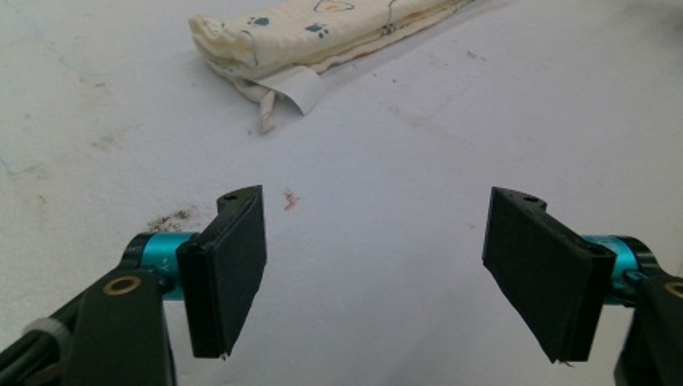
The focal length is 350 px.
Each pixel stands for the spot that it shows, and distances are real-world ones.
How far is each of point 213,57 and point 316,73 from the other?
0.216 ft

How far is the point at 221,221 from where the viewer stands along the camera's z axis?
0.082 meters

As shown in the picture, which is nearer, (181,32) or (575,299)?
(575,299)

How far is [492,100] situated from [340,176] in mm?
124

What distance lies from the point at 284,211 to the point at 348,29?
0.137m

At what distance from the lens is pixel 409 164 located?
189 millimetres

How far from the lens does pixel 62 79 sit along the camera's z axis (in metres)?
0.218

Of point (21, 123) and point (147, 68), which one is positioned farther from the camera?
point (147, 68)

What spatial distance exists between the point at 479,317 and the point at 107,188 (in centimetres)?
17.7

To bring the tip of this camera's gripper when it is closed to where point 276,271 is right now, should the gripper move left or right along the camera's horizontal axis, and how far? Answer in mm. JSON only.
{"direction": "left", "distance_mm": 37}

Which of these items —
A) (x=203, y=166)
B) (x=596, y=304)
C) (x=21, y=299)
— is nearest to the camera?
(x=596, y=304)

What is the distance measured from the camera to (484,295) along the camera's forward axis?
0.145 meters

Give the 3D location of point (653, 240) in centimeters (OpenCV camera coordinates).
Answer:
(15.1, 2.3, 16.8)

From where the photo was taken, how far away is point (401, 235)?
161 mm

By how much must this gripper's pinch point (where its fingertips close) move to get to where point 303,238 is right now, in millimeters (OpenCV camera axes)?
(-27, 13, 43)

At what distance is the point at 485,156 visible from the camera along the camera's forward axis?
19.6 centimetres

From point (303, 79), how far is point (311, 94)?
1.0 cm

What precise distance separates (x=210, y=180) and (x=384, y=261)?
93 mm

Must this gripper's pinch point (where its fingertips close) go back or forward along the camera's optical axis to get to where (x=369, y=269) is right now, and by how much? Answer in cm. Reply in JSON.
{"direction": "forward", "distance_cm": 3.5}

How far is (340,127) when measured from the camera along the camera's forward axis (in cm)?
20.4

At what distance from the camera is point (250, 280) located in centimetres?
8.8

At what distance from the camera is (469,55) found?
26.6 cm

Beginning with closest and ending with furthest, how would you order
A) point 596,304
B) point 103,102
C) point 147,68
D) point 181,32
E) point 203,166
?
point 596,304 → point 203,166 → point 103,102 → point 147,68 → point 181,32

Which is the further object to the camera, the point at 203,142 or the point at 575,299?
the point at 203,142

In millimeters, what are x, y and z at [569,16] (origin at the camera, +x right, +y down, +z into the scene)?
(210, -163, 320)

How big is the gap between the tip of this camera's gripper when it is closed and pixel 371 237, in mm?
47

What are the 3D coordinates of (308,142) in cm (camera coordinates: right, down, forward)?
(-1.9, -2.8, 19.5)
